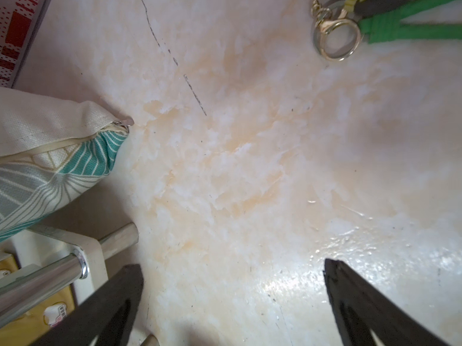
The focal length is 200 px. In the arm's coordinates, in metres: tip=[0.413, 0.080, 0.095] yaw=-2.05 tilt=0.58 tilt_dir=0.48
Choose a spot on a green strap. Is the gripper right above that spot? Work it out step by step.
Green strap: at (383, 27)
Going straight down, the gripper lands at: (280, 216)
Error right in the picture ≈ 0.058 m
Error up in the picture ≈ 0.121 m
Picture right, in the arm's axes = (cos(yaw), sin(yaw)) = (cos(-2.05), sin(-2.05)) = (-0.461, -0.887)
Picture up, in the arm's axes = (-sin(yaw), cos(yaw)) = (0.887, -0.461)
Move = error right * picture right + error up * picture up = 0.058 * (-0.461, -0.887) + 0.121 * (0.887, -0.461) = (0.081, -0.107) m
Target = tip + move = (0.413, 0.080) + (0.081, -0.107) = (0.494, -0.027) m
Distance to move = sqrt(0.081^2 + (-0.107)^2) = 0.134 m
Lined up (within 0.02 m)? 0.134 >= 0.02, so no
